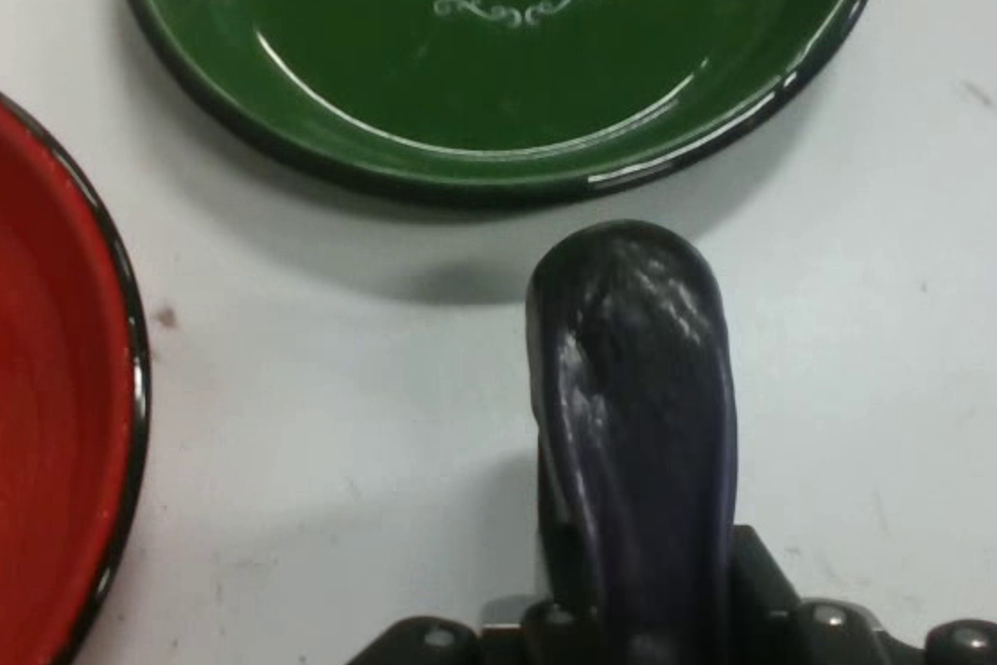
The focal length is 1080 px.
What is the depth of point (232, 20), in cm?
32.9
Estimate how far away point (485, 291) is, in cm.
30.5
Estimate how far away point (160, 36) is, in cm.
30.7
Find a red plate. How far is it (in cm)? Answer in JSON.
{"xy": [20, 327], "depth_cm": 29.9}
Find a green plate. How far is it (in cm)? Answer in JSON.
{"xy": [465, 81], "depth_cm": 32.6}
